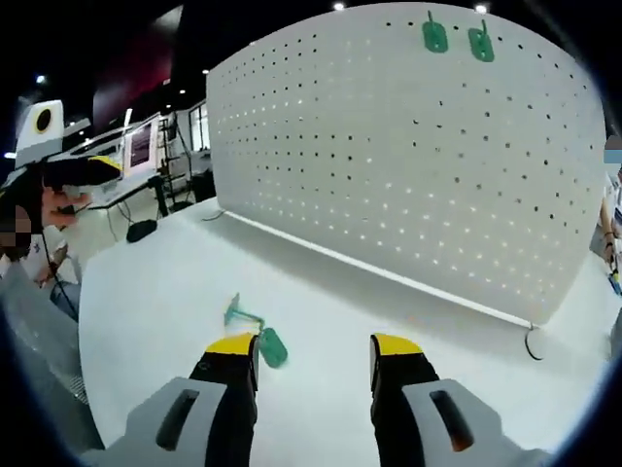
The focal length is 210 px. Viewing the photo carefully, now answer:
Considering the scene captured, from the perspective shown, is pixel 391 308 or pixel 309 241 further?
pixel 309 241

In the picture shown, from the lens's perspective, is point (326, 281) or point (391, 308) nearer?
point (391, 308)

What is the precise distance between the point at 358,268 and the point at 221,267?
0.21 m

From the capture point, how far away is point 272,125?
280 millimetres

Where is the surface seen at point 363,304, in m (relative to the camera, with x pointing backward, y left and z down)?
(-0.233, -0.059, 0.076)

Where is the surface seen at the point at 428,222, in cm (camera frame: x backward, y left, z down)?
(-20.8, -12.9, -2.1)

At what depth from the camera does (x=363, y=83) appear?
17.7 centimetres

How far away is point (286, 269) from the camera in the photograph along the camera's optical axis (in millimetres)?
296

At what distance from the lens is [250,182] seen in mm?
371

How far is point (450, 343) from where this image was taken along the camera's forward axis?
0.17 metres

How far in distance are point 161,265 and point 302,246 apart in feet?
0.87

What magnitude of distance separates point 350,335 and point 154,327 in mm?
240

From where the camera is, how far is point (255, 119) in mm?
296

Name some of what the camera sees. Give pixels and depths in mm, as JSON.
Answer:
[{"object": "perforated mounting plate", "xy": [389, 146], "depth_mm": 199}, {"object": "white desk", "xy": [155, 292], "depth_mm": 236}, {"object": "green hook assembly", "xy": [274, 348], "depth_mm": 174}]

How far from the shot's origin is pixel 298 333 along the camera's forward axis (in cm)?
19.9

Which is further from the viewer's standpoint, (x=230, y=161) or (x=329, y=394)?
(x=230, y=161)

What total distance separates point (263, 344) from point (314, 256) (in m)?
0.17

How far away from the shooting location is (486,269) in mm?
178
